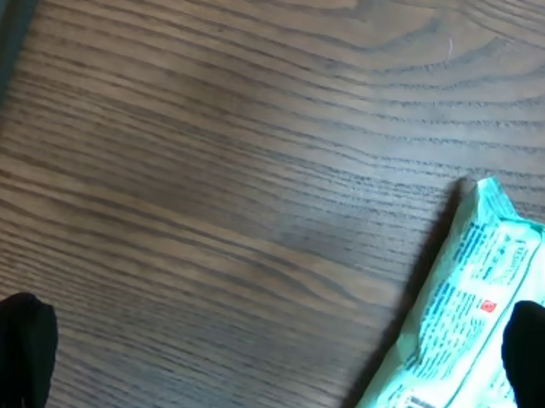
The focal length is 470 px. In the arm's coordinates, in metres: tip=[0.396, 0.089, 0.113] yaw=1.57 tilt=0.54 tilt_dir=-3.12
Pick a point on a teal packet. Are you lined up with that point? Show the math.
Teal packet: pixel (510, 262)
Going straight down, the gripper lands at: (276, 251)
Gap right in the image ≈ 0.091 m
Gap up in the image ≈ 0.000 m
Image right, in the arm's axes = (cos(yaw), sin(yaw)) = (cos(1.57), sin(1.57)) = (0.001, 1.000)
Image up, in the arm's axes = (-sin(yaw), cos(yaw)) = (-1.000, 0.001)
Move = gap right × image right + gap up × image up = 0.091 × (0.001, 1.000) + 0.000 × (-1.000, 0.001) = (0.000, 0.091) m
Target = tip + move = (0.396, 0.089) + (0.000, 0.091) = (0.396, 0.180) m
Length of the move = √(0.000² + 0.091²) = 0.091 m
Lined up (within 0.02 m)? 0.091 ≥ 0.02, so no
